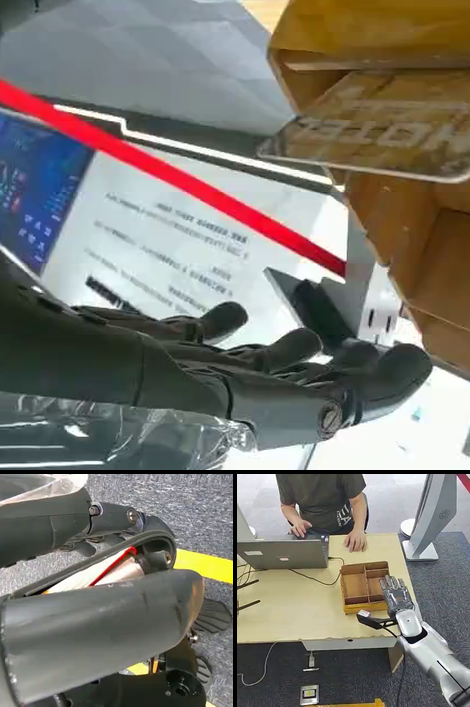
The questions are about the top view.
The picture puts the card at pixel (x=405, y=122) at a depth of 0.09 m.
The camera depth at pixel (x=398, y=224) is 0.20 m.
In this image, pixel (x=158, y=308) is behind pixel (x=343, y=149) by roughly 3.92 m.
The Euclidean distance from the card at pixel (x=405, y=122) to pixel (x=12, y=192) measures 6.10 m.
